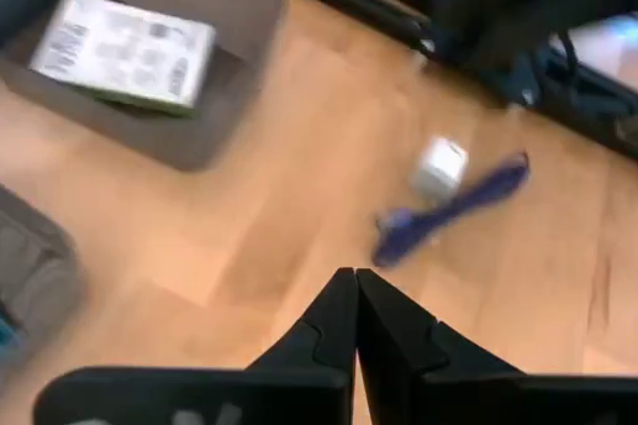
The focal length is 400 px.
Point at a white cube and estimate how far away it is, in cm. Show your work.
Location: (441, 167)
Edge pixels: (428, 199), (451, 140)
Size in pixels = sqrt((451 - 428)**2 + (199 - 140)**2) = 63 px
Real size ~ 5.1 cm
Distance = focal length * real size / size in pixels = 400 * 5.1 / 63 = 32.4 cm
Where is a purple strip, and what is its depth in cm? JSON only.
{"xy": [448, 213], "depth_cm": 32.4}
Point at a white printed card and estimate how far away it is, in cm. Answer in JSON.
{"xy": [125, 51], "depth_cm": 30.2}
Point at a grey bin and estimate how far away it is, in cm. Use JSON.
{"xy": [173, 126], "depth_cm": 30.3}
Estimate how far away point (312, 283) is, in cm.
29.4
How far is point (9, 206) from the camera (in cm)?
26.1
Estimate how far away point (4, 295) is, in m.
0.24
